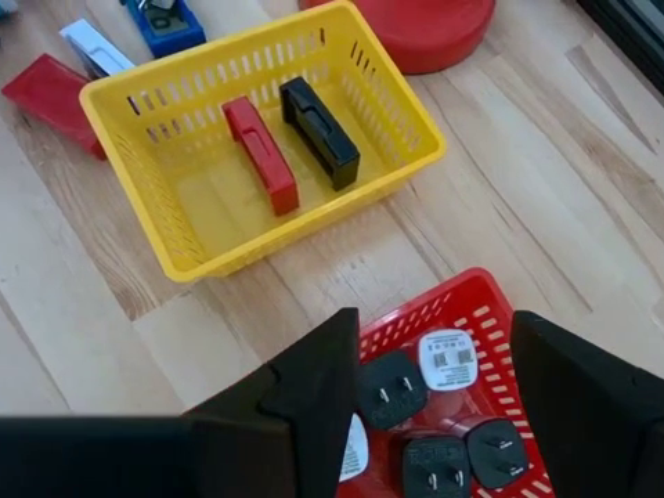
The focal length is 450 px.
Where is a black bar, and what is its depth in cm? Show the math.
Position in the image: (320, 132)
Endpoints: (283, 83), (355, 180)
Span in pixels = √((355 − 283)² + (180 − 83)²) = 121 px
Actual span ≈ 6.9 cm
Distance from the camera = focal length × actual span ÷ span in pixels = 450 × 6.9 ÷ 121 = 25.7 cm
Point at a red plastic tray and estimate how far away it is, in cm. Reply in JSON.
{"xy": [484, 311], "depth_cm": 23.2}
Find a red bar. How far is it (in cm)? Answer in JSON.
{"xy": [259, 157], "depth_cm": 24.6}
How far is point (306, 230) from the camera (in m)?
0.251
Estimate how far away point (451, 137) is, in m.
0.312
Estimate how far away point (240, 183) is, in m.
0.273
